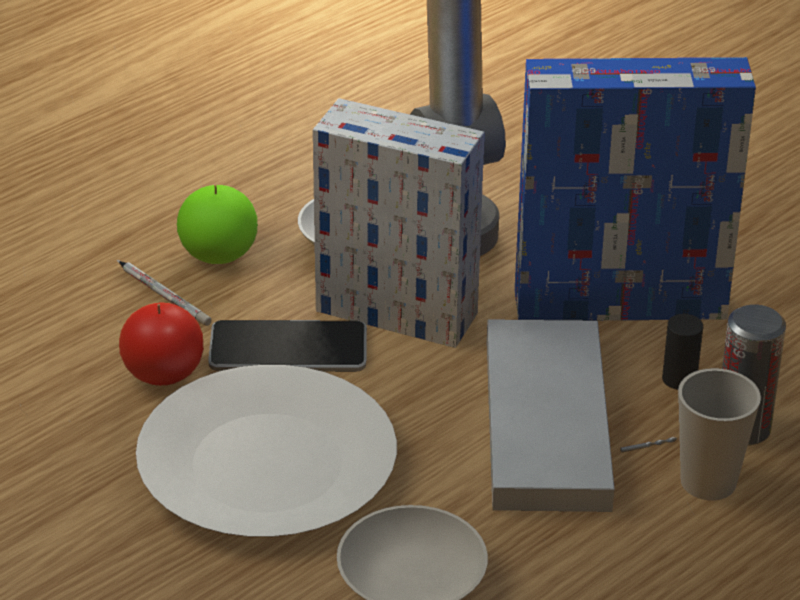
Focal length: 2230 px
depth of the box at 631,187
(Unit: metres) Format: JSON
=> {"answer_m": 2.16}
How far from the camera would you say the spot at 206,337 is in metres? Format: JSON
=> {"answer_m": 2.23}
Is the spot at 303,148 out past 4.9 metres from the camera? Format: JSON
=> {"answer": false}
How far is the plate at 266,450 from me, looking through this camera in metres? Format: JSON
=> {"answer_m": 2.09}
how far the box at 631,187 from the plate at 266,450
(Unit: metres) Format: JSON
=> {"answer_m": 0.44}
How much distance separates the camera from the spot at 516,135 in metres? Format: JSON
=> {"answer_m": 2.53}
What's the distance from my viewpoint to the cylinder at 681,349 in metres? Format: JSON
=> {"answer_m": 2.14}
